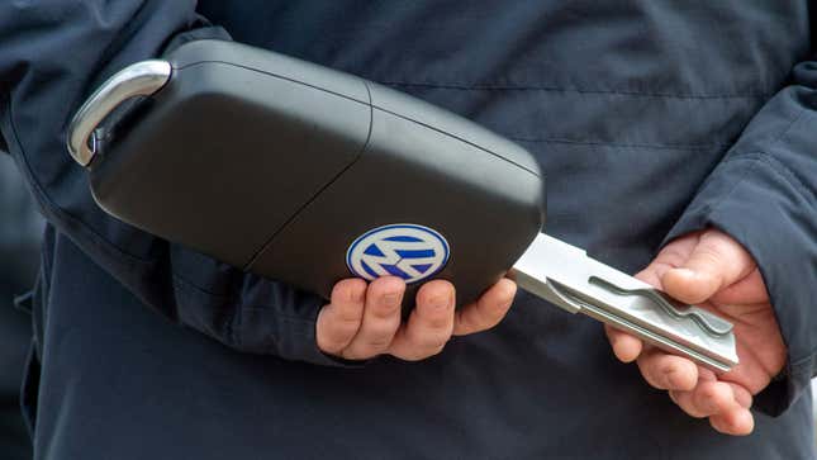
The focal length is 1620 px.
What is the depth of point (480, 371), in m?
0.83
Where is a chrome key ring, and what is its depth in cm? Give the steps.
Pixel: (110, 100)
Opposite edges: (69, 147), (160, 60)
Size in the image = sqrt((160 - 69)**2 + (147 - 60)**2) = 126 px
Physical size ~ 5.4 cm
Depth = focal length * physical size / size in the image = 1620 * 5.4 / 126 = 69.4 cm
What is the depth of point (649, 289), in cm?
80.0
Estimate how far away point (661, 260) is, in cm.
83.7
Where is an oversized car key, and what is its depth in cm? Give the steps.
Pixel: (346, 188)
Opposite edges: (82, 107), (731, 325)
Size in the image = sqrt((731 - 82)**2 + (325 - 107)**2) = 685 px
Physical size ~ 30.5 cm
Depth = focal length * physical size / size in the image = 1620 * 30.5 / 685 = 72.1 cm
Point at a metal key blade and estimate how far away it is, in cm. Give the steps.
Pixel: (625, 302)
Opposite edges: (523, 256), (736, 355)
Size in the image = sqrt((736 - 523)**2 + (355 - 256)**2) = 235 px
Physical size ~ 11.5 cm
Depth = focal length * physical size / size in the image = 1620 * 11.5 / 235 = 79.3 cm
